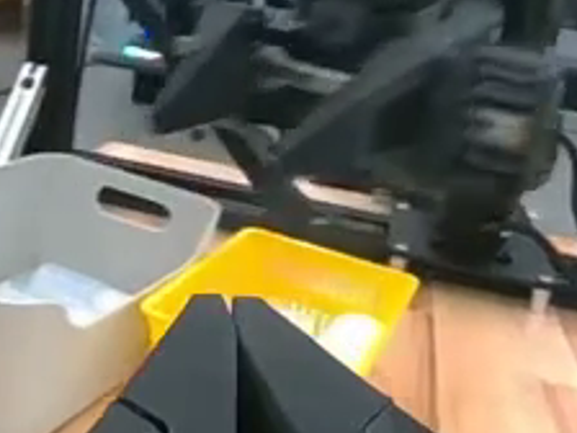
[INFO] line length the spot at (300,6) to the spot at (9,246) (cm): 26
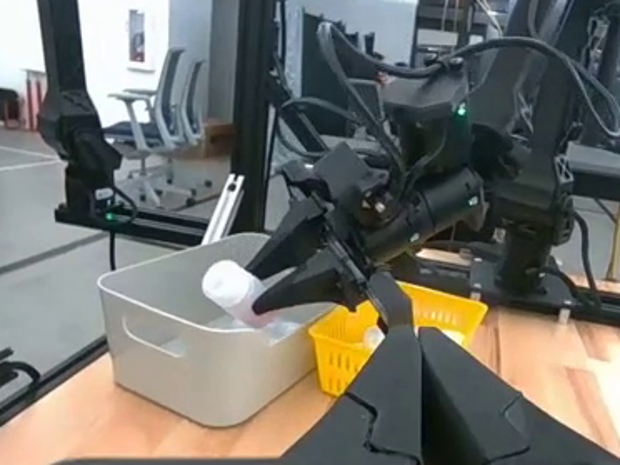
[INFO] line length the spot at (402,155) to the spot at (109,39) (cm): 469
